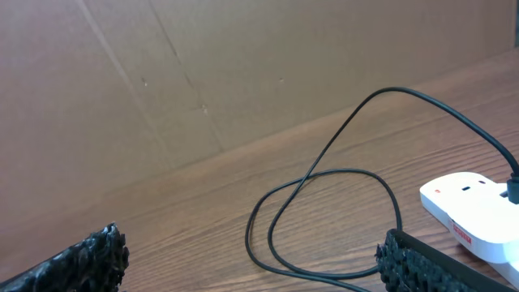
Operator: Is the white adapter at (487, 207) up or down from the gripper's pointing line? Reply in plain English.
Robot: In the tool frame, the vertical direction toward the white adapter at (487, 207) is down.
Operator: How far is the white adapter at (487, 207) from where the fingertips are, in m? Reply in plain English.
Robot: The white adapter at (487, 207) is located 0.221 meters from the end effector's fingertips.
